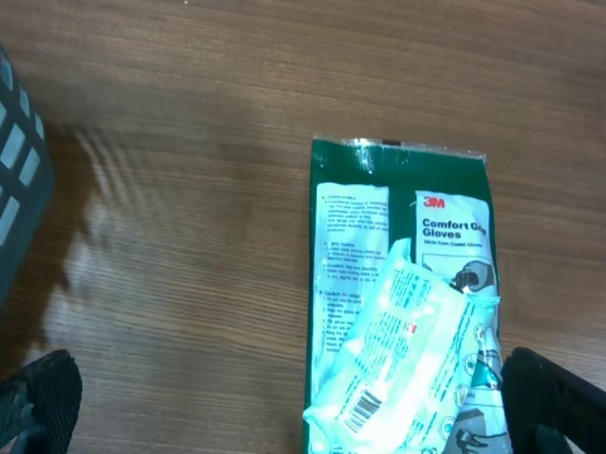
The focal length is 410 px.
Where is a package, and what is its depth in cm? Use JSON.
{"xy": [392, 392], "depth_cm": 22.5}
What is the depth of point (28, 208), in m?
0.243
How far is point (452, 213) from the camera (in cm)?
28.8
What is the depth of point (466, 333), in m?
0.238
